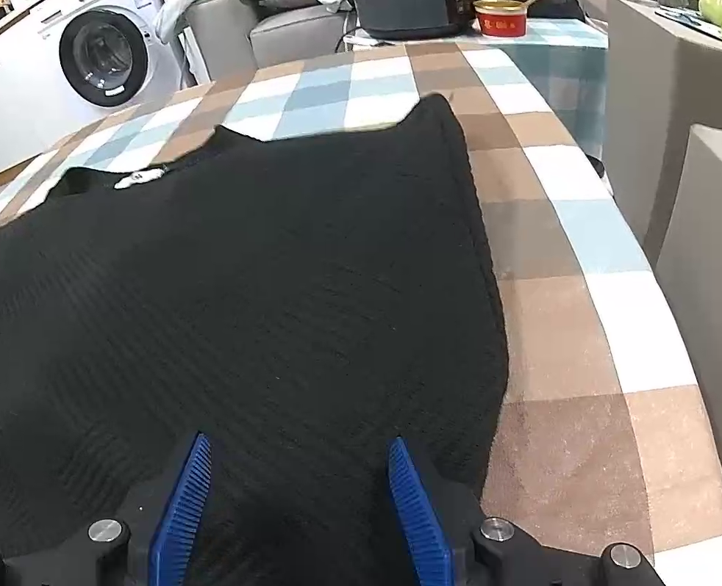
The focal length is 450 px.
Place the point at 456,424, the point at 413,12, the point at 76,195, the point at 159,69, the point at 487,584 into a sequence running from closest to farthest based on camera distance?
the point at 487,584 < the point at 456,424 < the point at 76,195 < the point at 413,12 < the point at 159,69

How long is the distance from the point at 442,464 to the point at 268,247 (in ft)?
0.422

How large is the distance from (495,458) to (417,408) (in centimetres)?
3.1

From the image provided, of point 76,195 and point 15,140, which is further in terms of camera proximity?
point 15,140

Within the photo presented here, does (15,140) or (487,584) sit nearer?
(487,584)

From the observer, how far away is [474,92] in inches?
14.10

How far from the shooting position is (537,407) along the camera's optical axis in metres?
0.147

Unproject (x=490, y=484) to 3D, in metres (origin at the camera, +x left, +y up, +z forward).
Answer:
(-0.043, -0.059, 0.131)

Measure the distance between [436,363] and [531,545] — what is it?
8.5 centimetres

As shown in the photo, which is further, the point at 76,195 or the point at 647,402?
the point at 76,195

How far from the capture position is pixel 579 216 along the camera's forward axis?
21.8 centimetres

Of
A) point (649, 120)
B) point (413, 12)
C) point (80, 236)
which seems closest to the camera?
point (80, 236)

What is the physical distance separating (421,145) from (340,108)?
0.517 ft

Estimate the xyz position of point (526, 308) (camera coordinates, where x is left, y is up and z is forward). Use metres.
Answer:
(-0.070, -0.005, 0.180)

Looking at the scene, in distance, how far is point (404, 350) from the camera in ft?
0.516

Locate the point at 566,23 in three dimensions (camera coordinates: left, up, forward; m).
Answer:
(-0.522, 0.661, 0.873)

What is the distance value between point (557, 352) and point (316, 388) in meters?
0.093

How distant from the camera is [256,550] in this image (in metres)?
0.112

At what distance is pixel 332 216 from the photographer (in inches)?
8.50

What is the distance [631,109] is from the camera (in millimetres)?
579

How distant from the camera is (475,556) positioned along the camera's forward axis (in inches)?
2.82

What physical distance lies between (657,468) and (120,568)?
0.513 feet

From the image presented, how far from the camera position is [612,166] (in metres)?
0.736
